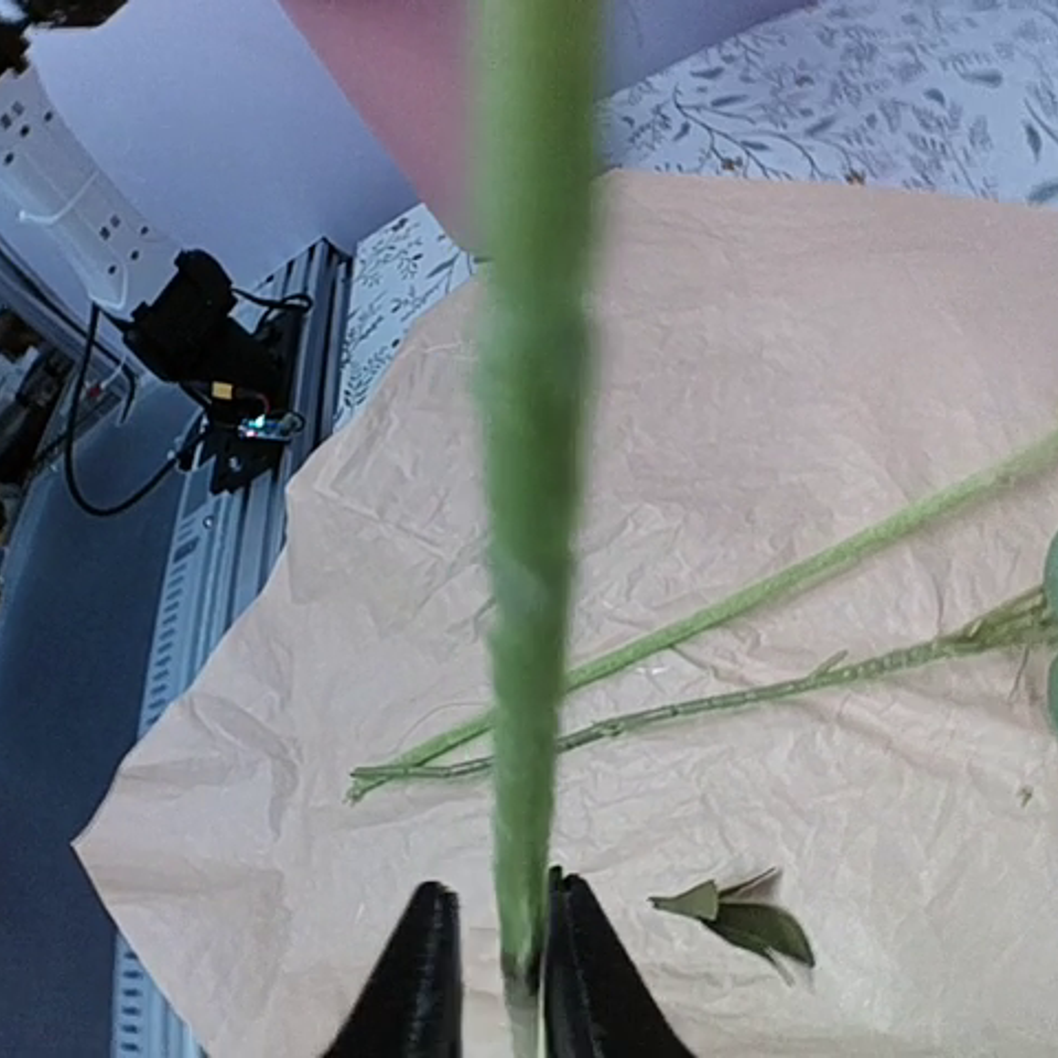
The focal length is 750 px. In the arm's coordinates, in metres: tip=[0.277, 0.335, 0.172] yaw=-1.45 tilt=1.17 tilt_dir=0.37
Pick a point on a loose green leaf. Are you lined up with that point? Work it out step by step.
Loose green leaf: pixel (735, 915)
Spot straight below the gripper: (756, 950)
Error right in the image ≈ -0.006 m
Error up in the image ≈ 0.013 m
Image right, in the arm's axes = (cos(yaw), sin(yaw)) = (cos(-1.45), sin(-1.45)) = (0.121, -0.993)
Image up, in the arm's axes = (-sin(yaw), cos(yaw)) = (0.993, 0.121)
Move = error right × image right + error up × image up = -0.006 × (0.121, -0.993) + 0.013 × (0.993, 0.121) = (0.012, 0.008) m
New position = tip + move = (0.277, 0.335) + (0.012, 0.008) = (0.289, 0.343) m
Distance to move = √(0.012² + 0.008²) = 0.014 m
Lined up (within 0.02 m)? 0.014 < 0.02, so yes
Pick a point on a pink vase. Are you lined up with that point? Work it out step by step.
Pink vase: pixel (389, 78)
Spot straight below the gripper: (756, 950)
Error right in the image ≈ -0.067 m
Error up in the image ≈ 0.437 m
Image right, in the arm's axes = (cos(yaw), sin(yaw)) = (cos(-1.45), sin(-1.45)) = (0.121, -0.993)
Image up, in the arm's axes = (-sin(yaw), cos(yaw)) = (0.993, 0.121)
Move = error right × image right + error up × image up = -0.067 × (0.121, -0.993) + 0.437 × (0.993, 0.121) = (0.426, 0.119) m
New position = tip + move = (0.277, 0.335) + (0.426, 0.119) = (0.703, 0.454) m
Distance to move = √(0.426² + 0.119²) = 0.442 m
Lined up (within 0.02 m)? 0.442 ≥ 0.02, so no
